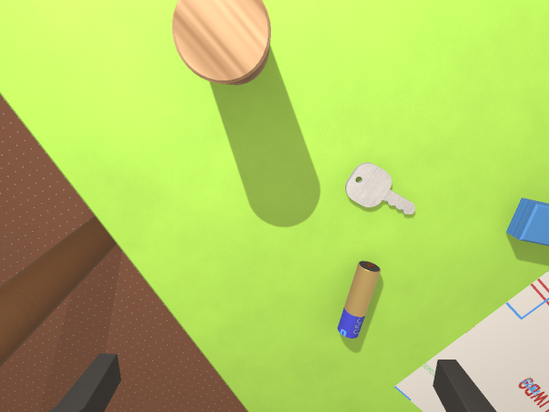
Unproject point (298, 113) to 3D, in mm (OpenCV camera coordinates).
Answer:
(14, -52, 200)

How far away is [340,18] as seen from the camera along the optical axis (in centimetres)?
18.6

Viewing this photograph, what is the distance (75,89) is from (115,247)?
33.09 inches

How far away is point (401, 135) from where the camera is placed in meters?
0.206

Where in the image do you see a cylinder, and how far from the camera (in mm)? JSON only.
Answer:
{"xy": [222, 37], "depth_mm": 132}

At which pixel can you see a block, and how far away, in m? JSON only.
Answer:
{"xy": [532, 222], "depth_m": 0.209}

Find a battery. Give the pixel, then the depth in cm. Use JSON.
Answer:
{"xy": [358, 299], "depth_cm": 22.3}

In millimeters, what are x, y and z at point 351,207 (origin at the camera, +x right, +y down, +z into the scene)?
(48, 1, 219)

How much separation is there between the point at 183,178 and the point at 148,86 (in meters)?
0.053

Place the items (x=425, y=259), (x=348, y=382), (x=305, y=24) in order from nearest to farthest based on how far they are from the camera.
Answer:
1. (x=305, y=24)
2. (x=425, y=259)
3. (x=348, y=382)

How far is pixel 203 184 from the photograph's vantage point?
0.695 feet

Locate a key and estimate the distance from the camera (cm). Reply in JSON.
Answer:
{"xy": [375, 188], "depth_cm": 21.2}

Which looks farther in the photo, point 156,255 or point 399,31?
point 156,255

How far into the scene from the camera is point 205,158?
8.15 inches

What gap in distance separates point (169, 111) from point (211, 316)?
0.135 metres

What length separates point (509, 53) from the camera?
0.635 feet

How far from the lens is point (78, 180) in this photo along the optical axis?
0.209 metres

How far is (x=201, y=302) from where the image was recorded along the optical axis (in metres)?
0.237

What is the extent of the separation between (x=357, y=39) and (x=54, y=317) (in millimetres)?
1137

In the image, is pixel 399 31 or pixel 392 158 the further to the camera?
pixel 392 158

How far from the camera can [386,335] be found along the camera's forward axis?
0.249 meters
